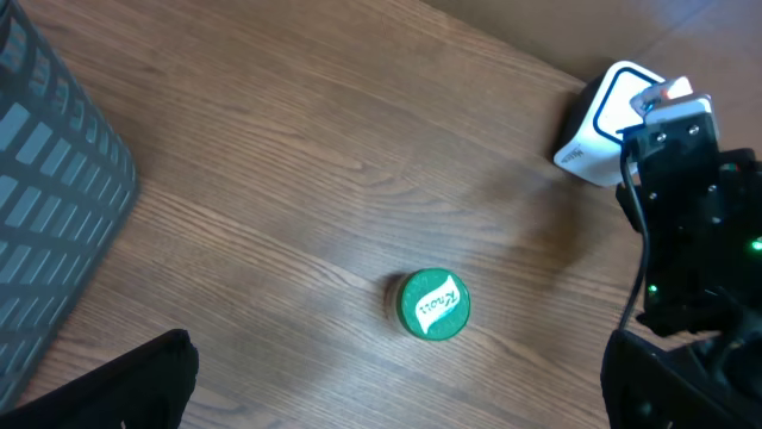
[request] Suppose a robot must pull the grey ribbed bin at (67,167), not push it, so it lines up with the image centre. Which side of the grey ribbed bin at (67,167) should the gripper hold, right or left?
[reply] right
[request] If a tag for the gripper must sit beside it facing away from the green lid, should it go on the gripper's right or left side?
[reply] left
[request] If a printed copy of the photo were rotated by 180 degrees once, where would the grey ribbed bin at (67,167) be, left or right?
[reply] right
